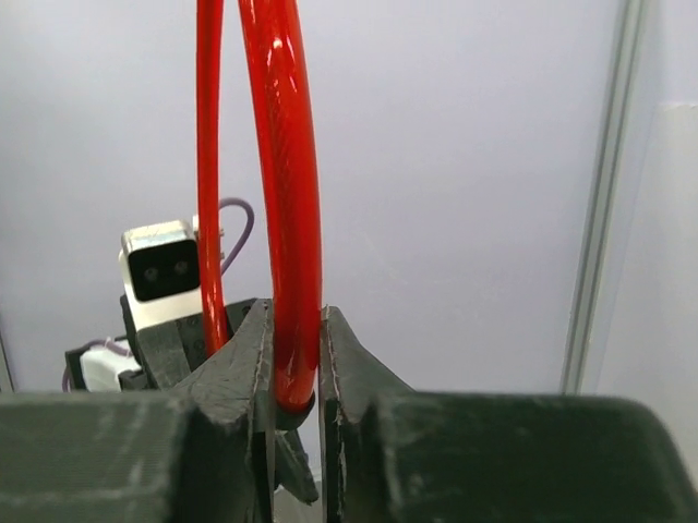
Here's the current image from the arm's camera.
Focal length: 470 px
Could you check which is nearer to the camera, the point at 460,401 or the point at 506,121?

the point at 460,401

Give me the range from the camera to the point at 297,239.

107 mm

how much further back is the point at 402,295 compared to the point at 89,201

219 mm

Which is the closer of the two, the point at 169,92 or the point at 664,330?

the point at 169,92

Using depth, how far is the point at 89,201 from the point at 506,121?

659 mm

